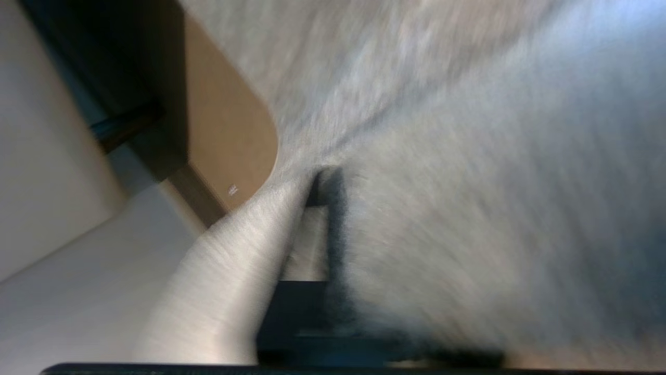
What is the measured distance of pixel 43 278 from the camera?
571 millimetres

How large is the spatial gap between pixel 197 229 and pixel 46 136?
1.006ft

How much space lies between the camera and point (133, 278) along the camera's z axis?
23.99 inches

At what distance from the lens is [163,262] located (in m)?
0.624

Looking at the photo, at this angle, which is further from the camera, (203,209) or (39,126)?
(203,209)

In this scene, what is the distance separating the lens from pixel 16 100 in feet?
1.072

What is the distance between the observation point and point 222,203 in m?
0.677

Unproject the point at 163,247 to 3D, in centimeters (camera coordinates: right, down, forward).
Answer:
(-32.4, 10.9, 63.0)

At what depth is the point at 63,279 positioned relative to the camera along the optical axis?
0.579m

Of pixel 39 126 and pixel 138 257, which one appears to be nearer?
pixel 39 126

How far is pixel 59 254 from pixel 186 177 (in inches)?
9.78

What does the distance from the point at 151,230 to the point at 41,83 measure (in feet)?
1.185

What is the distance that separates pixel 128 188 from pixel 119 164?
0.051 m

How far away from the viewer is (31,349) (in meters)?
0.535

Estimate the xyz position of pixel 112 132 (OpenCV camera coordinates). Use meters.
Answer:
(-0.398, -0.102, 0.596)

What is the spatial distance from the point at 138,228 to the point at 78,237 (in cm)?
9.6

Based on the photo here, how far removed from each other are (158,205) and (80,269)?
16.6 cm

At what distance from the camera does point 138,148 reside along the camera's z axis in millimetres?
672

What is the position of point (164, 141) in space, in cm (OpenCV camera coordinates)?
(-34.7, -9.7, 68.0)

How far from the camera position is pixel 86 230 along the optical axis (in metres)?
0.604
